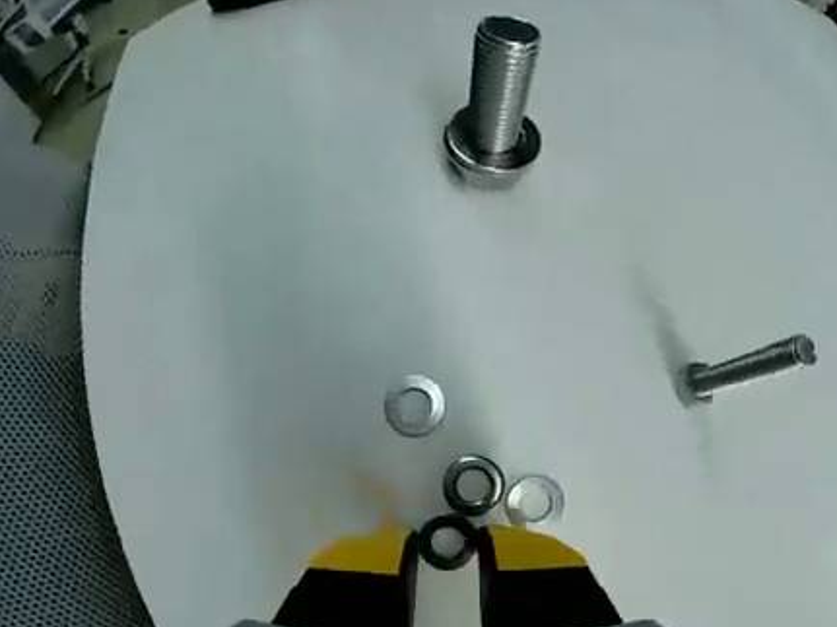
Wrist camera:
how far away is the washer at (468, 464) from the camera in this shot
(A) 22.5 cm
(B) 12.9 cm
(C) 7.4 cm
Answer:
B
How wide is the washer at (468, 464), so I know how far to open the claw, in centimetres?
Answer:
2.0 cm
